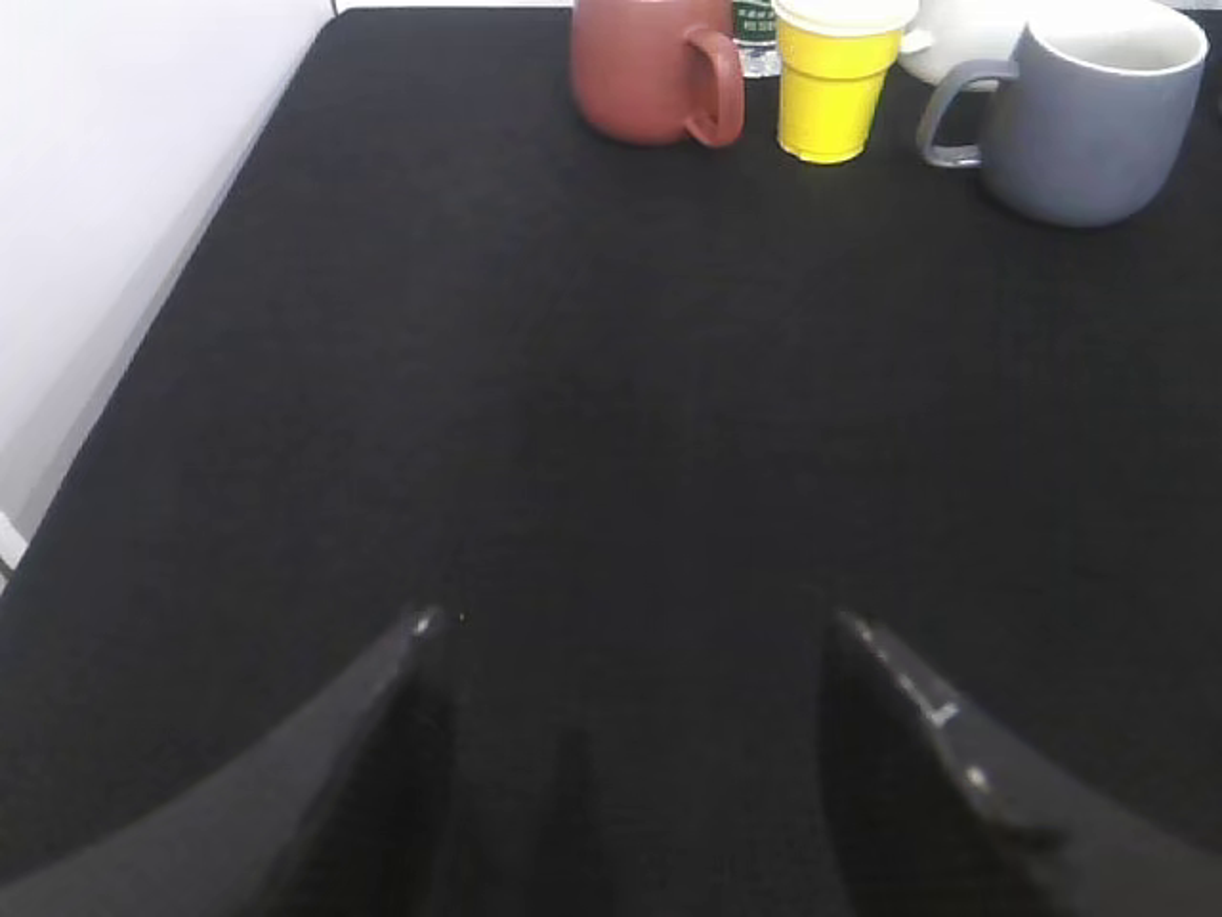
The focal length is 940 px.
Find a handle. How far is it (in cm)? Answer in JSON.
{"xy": [948, 157], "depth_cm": 48.4}
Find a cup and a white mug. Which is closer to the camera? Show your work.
Cup: pixel (1089, 113), depth ≈ 42.7 cm
White mug: pixel (951, 33), depth ≈ 54.4 cm
Comparison: 42.7 < 54.4
Closer: cup
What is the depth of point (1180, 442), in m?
0.38
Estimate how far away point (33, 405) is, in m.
0.42
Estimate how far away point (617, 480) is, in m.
0.37
